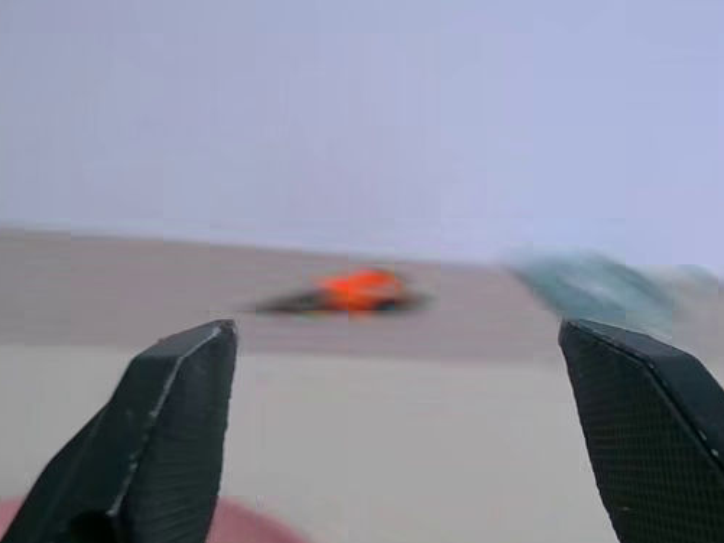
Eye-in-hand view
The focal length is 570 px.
Looking through the camera, pixel (292, 526) is about 11 inches away.
In camera coordinates, pixel (567, 354) has a depth of 4 inches.
The depth of pixel (399, 312) is 21 inches.
Of pixel (639, 340) and pixel (307, 302), the one nearer the lens is pixel (639, 340).
